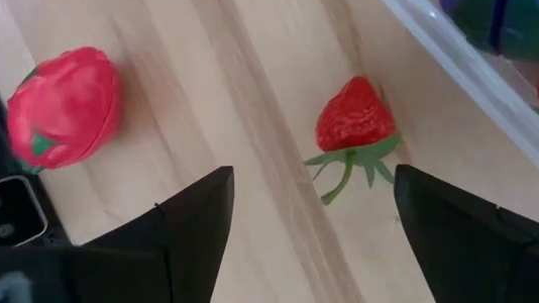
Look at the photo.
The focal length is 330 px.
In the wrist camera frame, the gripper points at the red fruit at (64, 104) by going up.
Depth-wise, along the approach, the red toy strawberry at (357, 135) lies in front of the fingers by 14 millimetres.
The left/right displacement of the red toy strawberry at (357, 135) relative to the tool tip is 17 millimetres to the right.
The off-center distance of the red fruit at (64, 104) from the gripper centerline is 112 millimetres to the left.
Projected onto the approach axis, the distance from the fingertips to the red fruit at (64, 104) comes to 48 millimetres.
